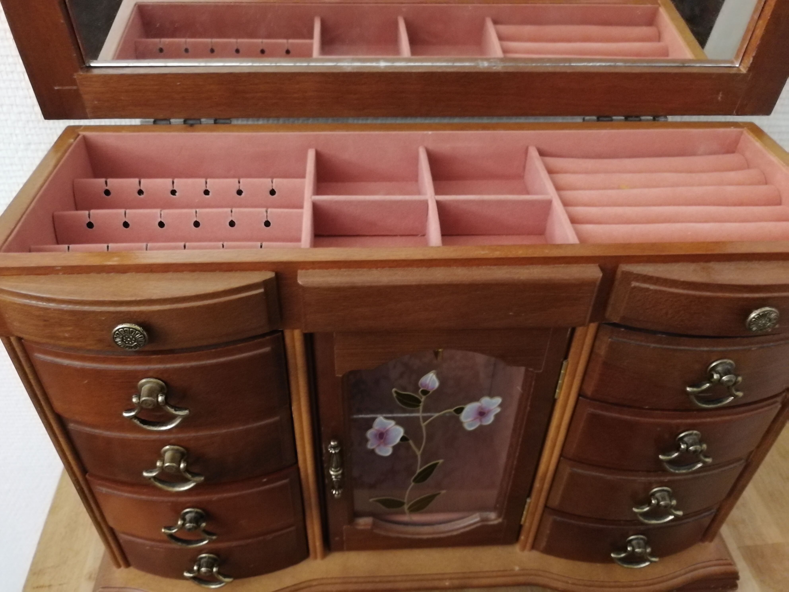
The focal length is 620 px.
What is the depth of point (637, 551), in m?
0.35
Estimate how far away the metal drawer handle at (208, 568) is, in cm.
34.7
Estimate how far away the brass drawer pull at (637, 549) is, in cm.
36.0
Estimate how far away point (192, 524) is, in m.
0.31
